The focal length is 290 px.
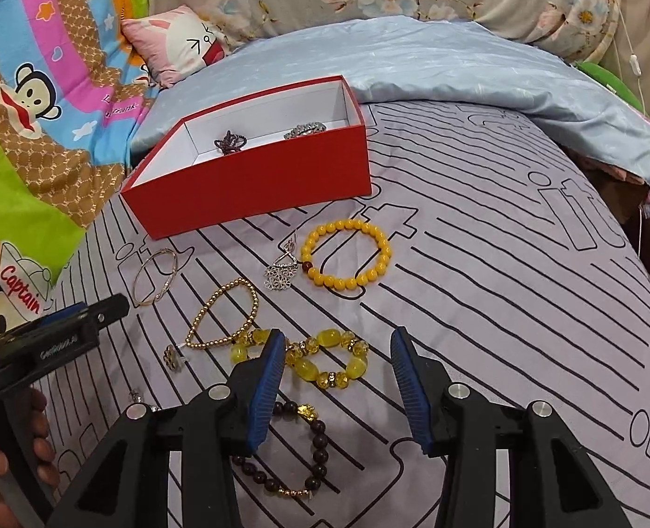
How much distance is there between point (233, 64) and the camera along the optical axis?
2.253 ft

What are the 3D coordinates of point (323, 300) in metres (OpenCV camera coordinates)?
(-0.001, 0.023, 0.188)

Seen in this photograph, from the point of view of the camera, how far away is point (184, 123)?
1.108 feet

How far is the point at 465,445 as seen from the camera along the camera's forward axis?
2.00 inches

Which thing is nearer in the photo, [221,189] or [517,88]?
[221,189]

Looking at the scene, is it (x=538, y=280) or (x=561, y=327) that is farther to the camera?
(x=538, y=280)

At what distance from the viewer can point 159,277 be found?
23.1cm

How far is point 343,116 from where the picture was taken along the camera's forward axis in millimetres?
352

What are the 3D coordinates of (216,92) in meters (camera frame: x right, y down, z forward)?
(-0.220, -0.341, 0.479)

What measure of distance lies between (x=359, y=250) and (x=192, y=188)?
14.8cm

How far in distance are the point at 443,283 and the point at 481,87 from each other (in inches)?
13.96

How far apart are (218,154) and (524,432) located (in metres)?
0.417

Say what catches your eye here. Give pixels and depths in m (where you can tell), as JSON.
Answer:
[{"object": "dark bead bracelet", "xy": [299, 456]}, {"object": "pale blue cover", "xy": [453, 68], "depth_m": 0.386}, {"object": "gold bead chain", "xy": [224, 314]}, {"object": "chunky yellow stone bracelet", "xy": [327, 356]}, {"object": "red box", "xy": [261, 185], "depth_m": 0.227}, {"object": "silver pendant", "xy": [282, 274], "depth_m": 0.206}]

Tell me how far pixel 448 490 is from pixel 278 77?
0.586 meters

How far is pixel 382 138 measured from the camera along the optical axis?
302 millimetres

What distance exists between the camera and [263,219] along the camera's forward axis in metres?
0.247

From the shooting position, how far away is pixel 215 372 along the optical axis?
0.168 m

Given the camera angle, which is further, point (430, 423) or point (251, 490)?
point (251, 490)
